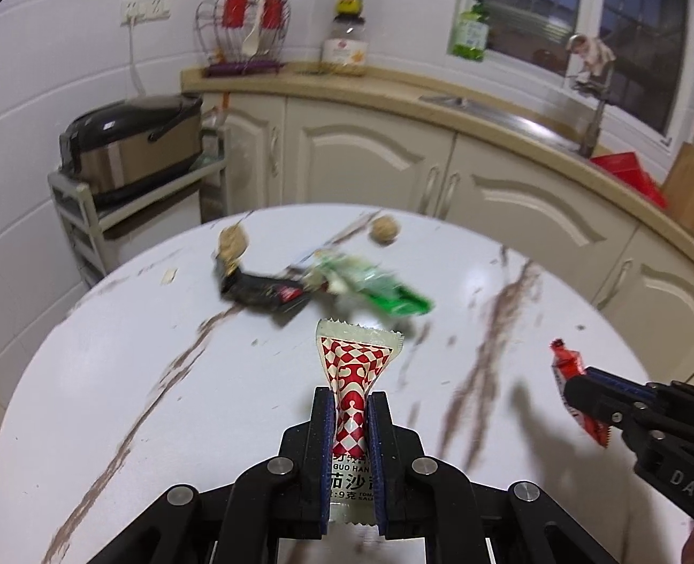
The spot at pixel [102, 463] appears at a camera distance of 0.146 m.
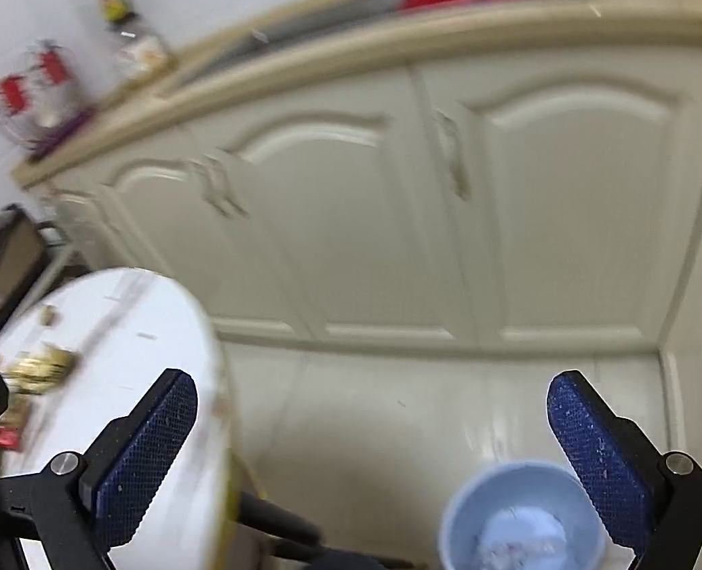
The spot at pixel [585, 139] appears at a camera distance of 0.467 m.
